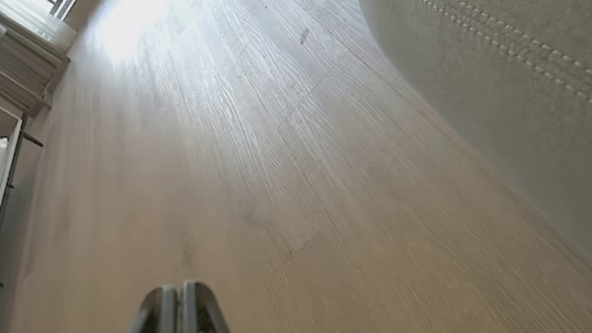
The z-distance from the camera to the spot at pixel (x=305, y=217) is 33 inches.
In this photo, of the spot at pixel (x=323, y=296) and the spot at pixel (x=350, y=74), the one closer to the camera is the spot at pixel (x=323, y=296).
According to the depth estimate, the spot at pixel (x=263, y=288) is 32 inches from the camera.
